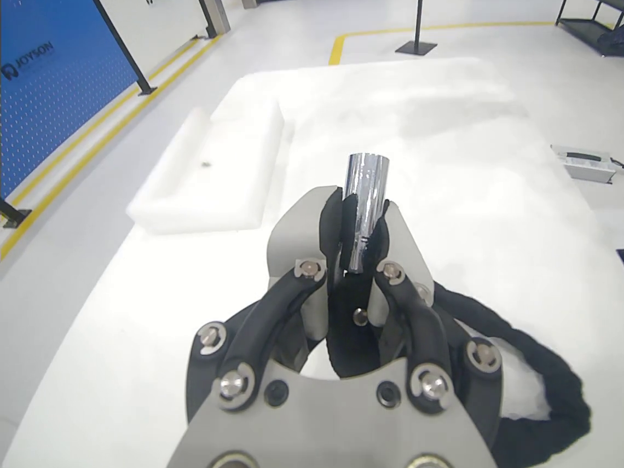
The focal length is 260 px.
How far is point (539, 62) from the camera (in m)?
1.89
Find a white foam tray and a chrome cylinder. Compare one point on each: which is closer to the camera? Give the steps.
White foam tray: pixel (218, 179), depth ≈ 38.3 cm
Chrome cylinder: pixel (363, 206), depth ≈ 11.0 cm
Compare the depths: 11.0 < 38.3
Closer: chrome cylinder
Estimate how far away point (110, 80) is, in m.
2.01
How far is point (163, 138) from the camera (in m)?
1.75
